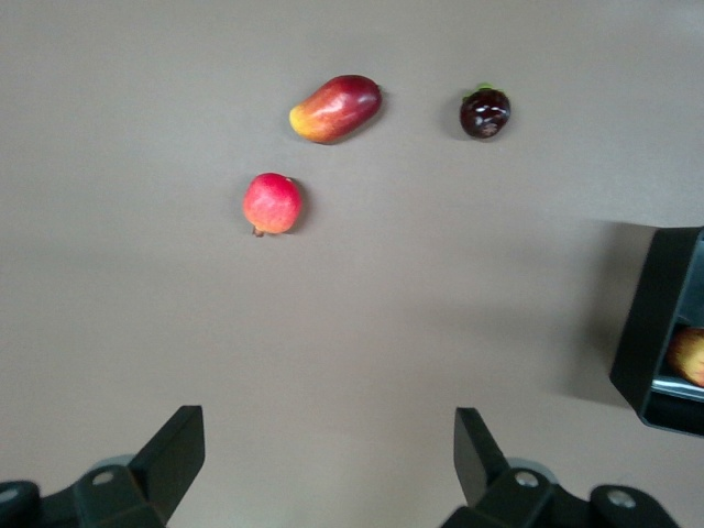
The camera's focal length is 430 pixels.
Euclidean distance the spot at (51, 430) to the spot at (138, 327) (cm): 25.9
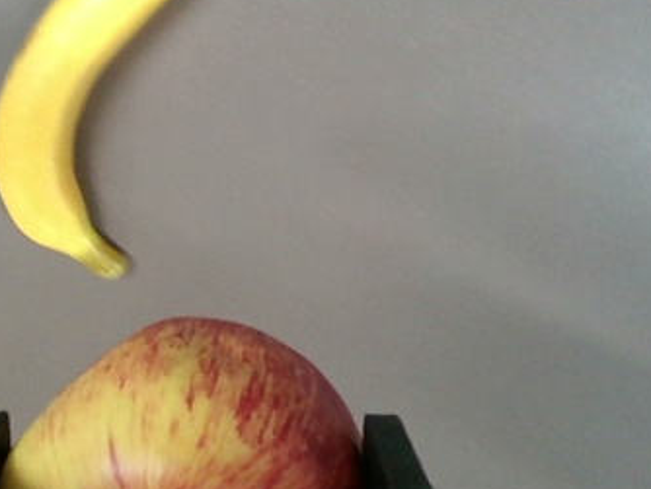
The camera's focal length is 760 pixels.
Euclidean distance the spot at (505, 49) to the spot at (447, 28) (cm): 3.0
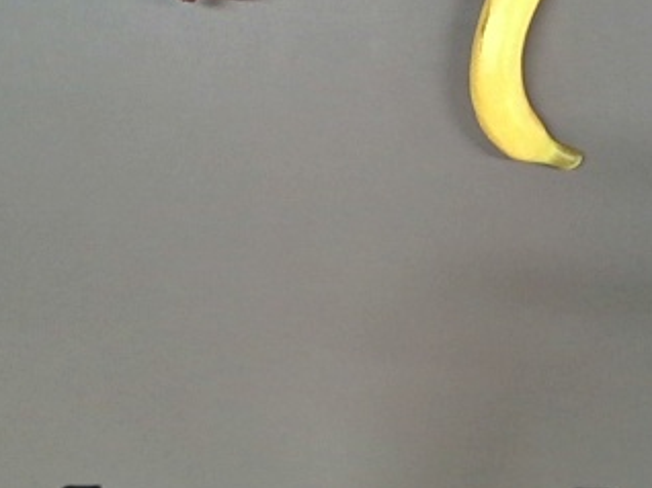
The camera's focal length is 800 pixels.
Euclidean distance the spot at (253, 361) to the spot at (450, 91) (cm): 28.0
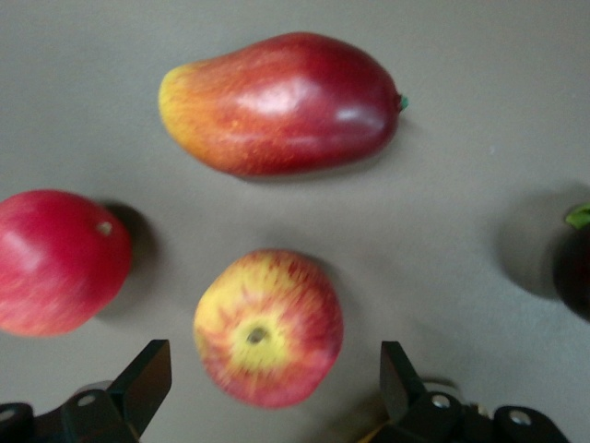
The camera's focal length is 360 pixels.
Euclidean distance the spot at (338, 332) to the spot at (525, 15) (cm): 19.4
